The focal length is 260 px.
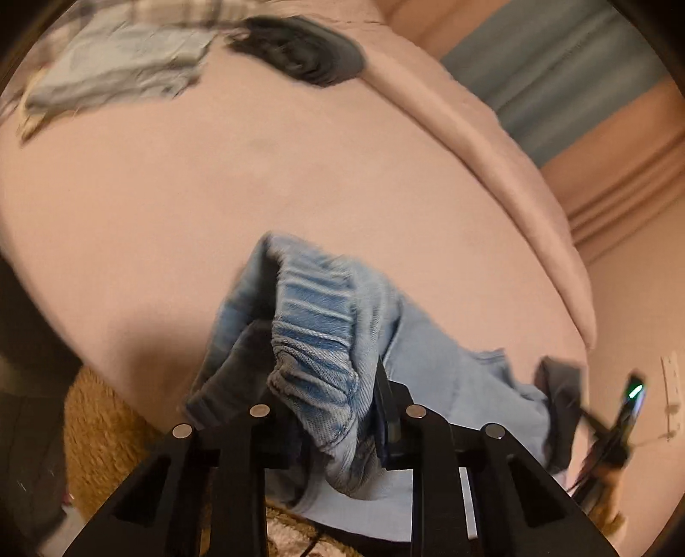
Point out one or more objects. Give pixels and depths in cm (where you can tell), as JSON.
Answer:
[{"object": "light blue pants", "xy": [450, 368]}, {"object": "pink-sheeted bed", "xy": [299, 180], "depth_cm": 24.9}, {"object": "grey-blue cloth", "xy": [120, 72]}]

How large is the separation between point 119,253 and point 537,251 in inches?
32.88

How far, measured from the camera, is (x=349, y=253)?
245 millimetres

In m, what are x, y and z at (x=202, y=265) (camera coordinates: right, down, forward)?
(-0.101, -0.016, 0.170)

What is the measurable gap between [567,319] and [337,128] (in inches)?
34.50

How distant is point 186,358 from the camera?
14.3 centimetres

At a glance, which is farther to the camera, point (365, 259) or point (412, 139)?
point (412, 139)

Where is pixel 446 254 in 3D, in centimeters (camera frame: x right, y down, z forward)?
(13.9, -4.5, 33.7)

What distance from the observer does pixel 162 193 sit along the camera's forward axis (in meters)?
0.168

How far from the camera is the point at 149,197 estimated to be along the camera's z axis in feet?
0.527

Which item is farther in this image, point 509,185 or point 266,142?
point 509,185

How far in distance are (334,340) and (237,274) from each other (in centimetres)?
12.0

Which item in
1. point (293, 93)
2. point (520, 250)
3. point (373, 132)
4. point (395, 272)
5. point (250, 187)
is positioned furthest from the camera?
point (520, 250)

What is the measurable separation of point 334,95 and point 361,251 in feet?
1.074

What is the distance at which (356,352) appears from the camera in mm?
93

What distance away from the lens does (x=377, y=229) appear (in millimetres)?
280

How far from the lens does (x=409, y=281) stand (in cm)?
27.5

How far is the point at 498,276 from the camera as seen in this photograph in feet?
1.339
